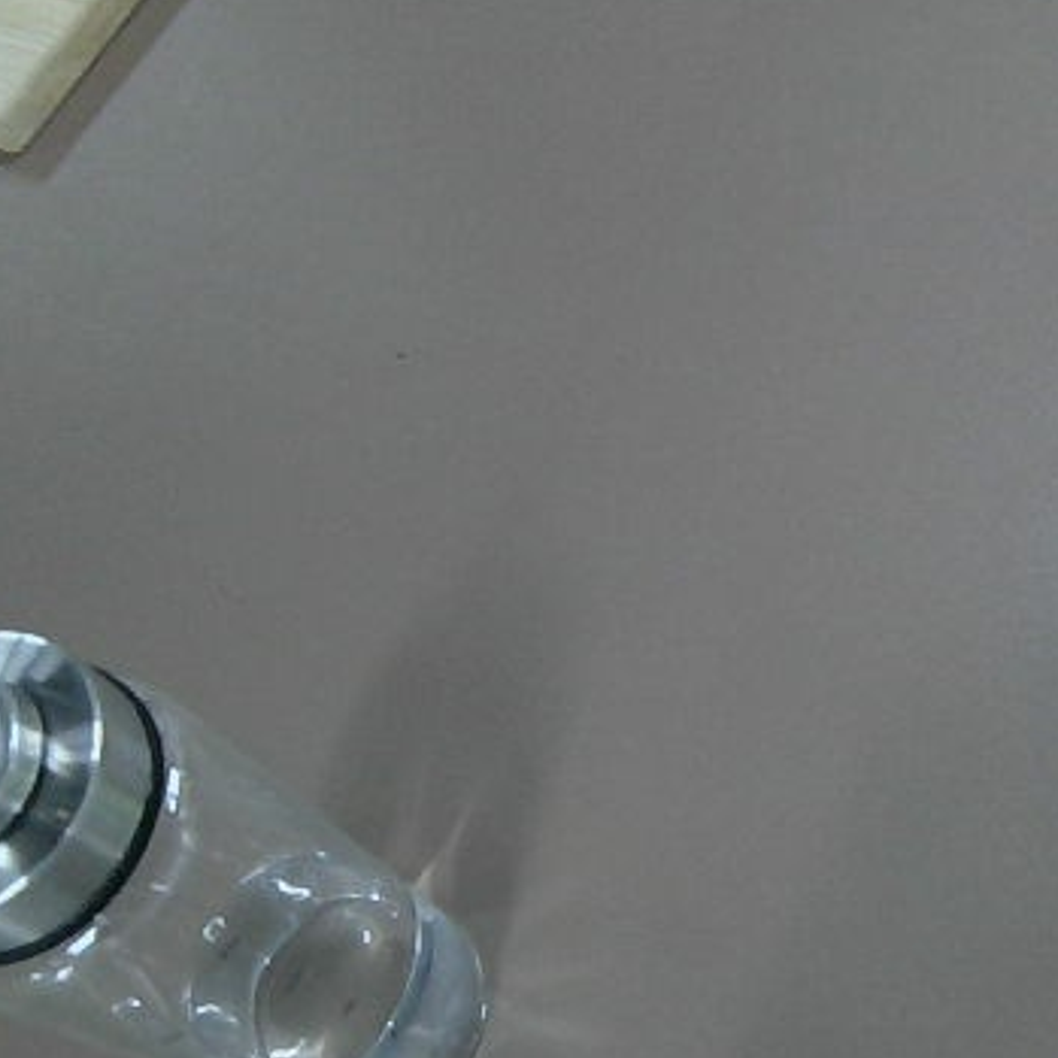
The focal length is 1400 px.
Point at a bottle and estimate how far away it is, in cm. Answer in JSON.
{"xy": [71, 850], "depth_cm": 21.6}
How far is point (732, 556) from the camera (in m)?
0.400
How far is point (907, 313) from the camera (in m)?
0.422
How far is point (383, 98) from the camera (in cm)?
50.8
